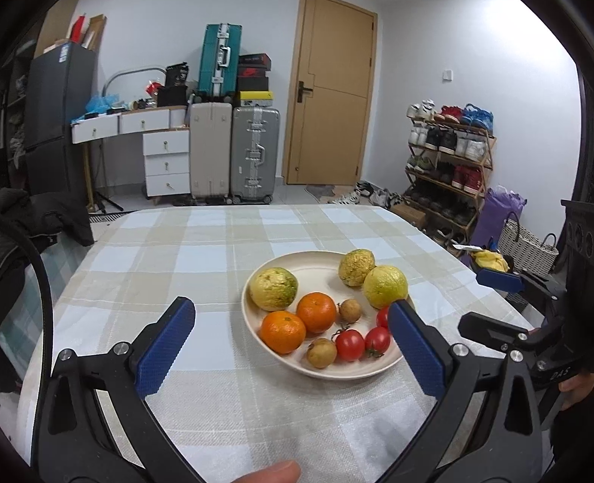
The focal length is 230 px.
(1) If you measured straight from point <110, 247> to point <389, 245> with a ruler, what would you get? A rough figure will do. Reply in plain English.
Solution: Best guess: 0.51 m.
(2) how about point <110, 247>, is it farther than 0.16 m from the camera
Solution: yes
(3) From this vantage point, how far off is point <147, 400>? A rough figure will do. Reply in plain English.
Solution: Depth: 0.13 m.
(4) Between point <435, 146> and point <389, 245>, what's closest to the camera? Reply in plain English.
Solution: Pretty sure it's point <389, 245>.
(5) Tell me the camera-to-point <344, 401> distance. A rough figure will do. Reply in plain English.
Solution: About 0.16 m from the camera.
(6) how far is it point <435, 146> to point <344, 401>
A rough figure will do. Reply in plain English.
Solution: roughly 1.60 m
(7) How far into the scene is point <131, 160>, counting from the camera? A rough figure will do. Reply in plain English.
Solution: That's 1.55 m.
